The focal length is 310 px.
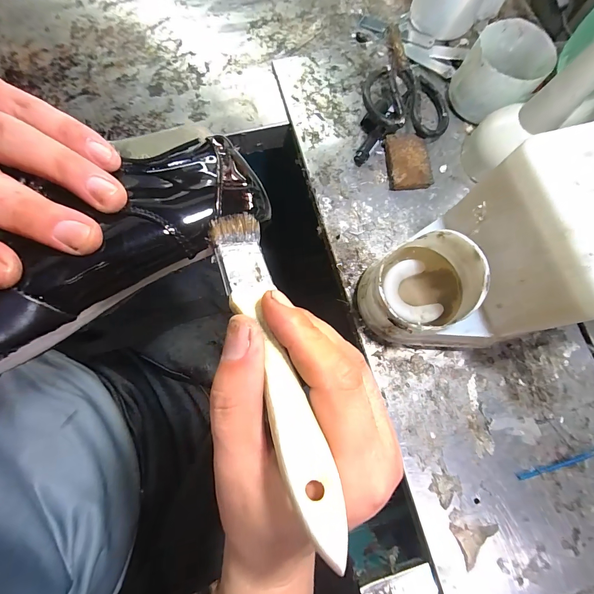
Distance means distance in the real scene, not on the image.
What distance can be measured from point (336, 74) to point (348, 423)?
45.5 centimetres

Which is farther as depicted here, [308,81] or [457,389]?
[308,81]

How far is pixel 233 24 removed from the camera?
443 millimetres

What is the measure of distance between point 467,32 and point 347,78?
0.196 m

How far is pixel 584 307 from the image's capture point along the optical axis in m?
0.205

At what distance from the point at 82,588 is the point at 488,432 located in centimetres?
38.4

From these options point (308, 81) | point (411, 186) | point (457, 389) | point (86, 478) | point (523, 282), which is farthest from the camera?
point (308, 81)

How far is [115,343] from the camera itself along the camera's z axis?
1.303 feet

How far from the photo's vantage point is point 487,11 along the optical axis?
43.8 cm

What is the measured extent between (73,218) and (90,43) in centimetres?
46.8

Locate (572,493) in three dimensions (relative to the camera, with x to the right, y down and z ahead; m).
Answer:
(0.270, 0.192, 0.308)

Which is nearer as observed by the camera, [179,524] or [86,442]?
[86,442]

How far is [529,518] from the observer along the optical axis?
29.9 centimetres

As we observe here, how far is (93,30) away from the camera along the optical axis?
43.5cm

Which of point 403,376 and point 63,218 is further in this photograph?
point 403,376

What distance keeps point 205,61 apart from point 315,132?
189 millimetres

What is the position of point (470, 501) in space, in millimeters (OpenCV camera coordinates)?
(168, 197, 303)

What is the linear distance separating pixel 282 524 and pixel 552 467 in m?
0.330

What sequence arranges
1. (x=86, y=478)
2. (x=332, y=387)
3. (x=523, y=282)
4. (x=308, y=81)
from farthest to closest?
(x=308, y=81), (x=86, y=478), (x=523, y=282), (x=332, y=387)

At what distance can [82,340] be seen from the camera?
0.383 m

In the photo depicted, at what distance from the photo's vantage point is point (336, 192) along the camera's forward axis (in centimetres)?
37.5

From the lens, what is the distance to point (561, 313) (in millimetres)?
224

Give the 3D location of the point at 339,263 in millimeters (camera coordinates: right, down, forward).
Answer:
(48, -38, 354)
